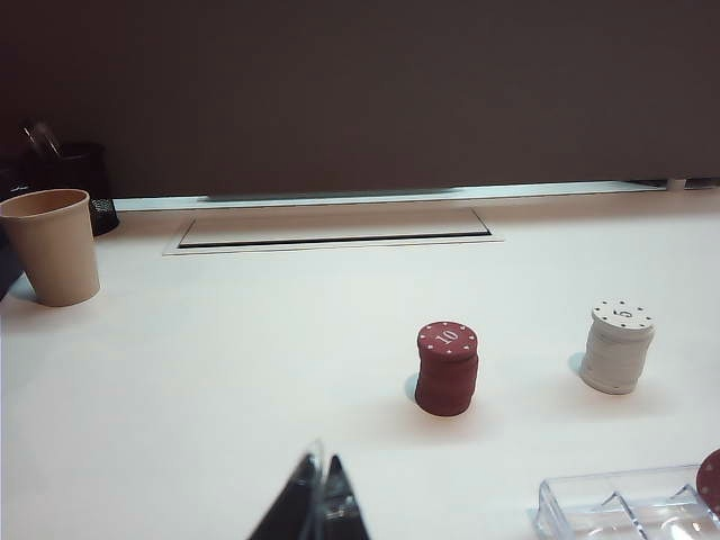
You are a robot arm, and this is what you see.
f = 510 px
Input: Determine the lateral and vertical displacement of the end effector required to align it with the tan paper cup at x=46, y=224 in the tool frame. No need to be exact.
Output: Move 27 centimetres to the left and 10 centimetres down.
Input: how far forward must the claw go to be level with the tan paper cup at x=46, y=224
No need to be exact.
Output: 34 centimetres from the fingertips.
